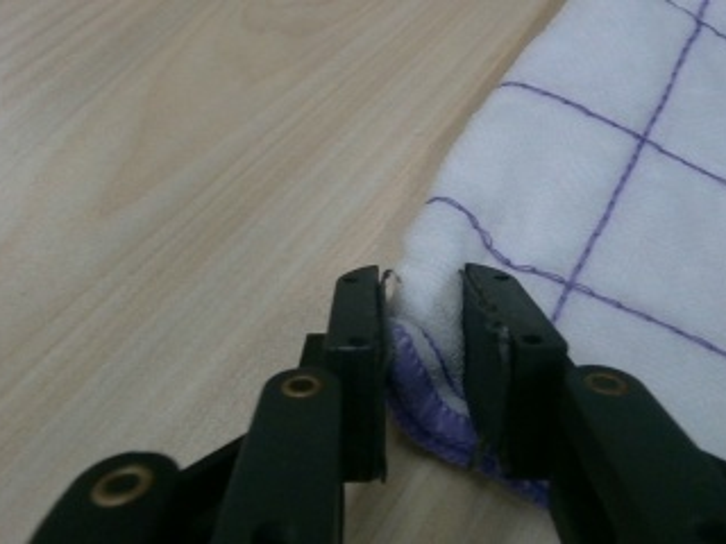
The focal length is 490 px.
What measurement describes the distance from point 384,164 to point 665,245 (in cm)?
7.3

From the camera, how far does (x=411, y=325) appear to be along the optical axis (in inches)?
3.75

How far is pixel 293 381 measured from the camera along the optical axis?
2.75 inches

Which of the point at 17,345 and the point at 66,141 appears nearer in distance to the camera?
the point at 17,345

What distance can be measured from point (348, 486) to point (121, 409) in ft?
0.171

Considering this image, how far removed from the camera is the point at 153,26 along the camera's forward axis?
6.23 inches

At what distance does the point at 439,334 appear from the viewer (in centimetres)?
9.5

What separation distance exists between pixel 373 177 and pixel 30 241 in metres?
0.089

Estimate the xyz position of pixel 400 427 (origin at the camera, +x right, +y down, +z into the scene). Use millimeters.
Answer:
(7, 29, 90)

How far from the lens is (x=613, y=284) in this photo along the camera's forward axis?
107 millimetres

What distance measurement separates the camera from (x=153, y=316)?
0.118m

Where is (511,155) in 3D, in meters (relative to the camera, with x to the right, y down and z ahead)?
(0.038, -0.030, 0.125)

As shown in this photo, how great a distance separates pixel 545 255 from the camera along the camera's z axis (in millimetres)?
112

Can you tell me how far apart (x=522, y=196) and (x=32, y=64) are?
0.150m

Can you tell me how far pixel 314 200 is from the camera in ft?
0.426

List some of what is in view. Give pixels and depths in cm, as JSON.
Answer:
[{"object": "stitched purple hem", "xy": [425, 393], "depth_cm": 9.0}]

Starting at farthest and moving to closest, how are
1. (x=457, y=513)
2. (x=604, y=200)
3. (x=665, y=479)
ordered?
(x=604, y=200) → (x=457, y=513) → (x=665, y=479)

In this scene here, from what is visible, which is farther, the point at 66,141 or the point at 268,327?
the point at 66,141
